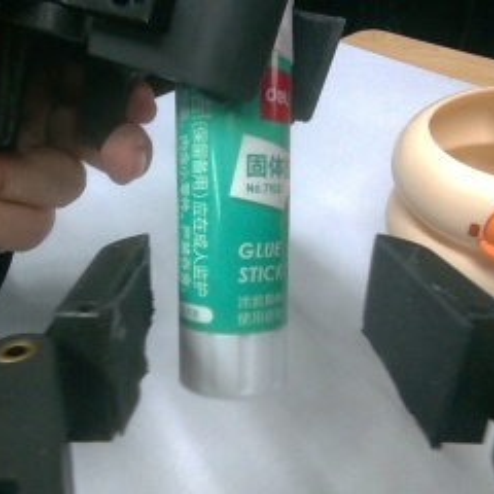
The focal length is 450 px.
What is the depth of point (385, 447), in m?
0.20
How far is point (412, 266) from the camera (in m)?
0.08
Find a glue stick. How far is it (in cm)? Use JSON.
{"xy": [233, 132], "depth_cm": 9.8}
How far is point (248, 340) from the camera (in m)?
0.10
